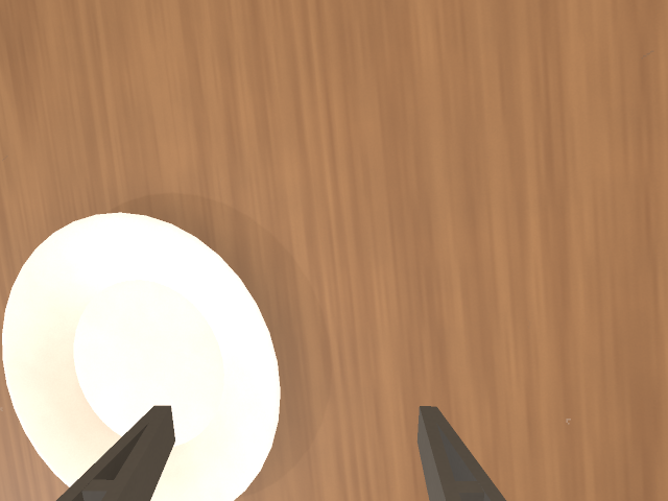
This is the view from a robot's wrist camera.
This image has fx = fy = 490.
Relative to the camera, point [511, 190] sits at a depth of 0.22 meters.
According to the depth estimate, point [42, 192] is 0.29 meters from the camera.
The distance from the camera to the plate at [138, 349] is 0.28 meters.
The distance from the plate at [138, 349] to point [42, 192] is 0.11 meters.
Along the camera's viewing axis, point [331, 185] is 0.24 meters out.
